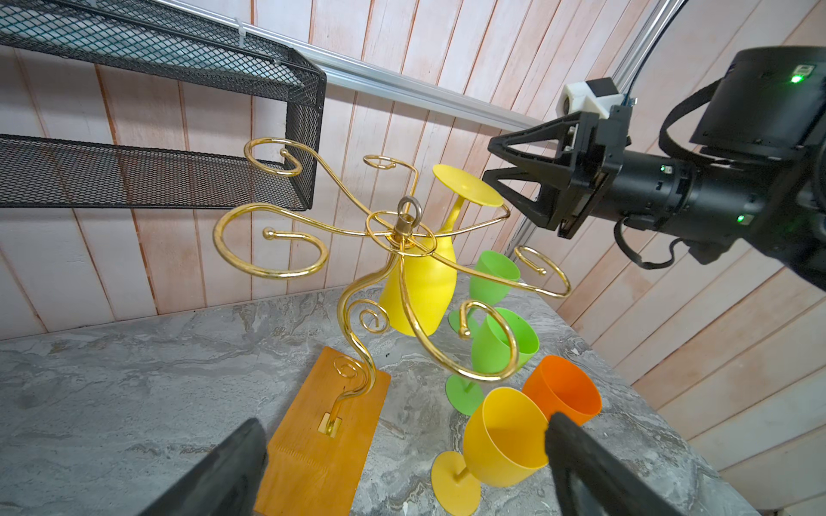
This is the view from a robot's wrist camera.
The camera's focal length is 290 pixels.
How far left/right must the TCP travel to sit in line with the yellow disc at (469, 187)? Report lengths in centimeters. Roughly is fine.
About 6 cm right, I think.
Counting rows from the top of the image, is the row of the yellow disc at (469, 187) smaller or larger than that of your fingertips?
The row number is smaller for the yellow disc at (469, 187).
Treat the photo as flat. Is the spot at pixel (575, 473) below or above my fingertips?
In the photo, the spot at pixel (575, 473) is below the fingertips.
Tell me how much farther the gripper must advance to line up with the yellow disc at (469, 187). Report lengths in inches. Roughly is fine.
The yellow disc at (469, 187) is 8 in ahead.
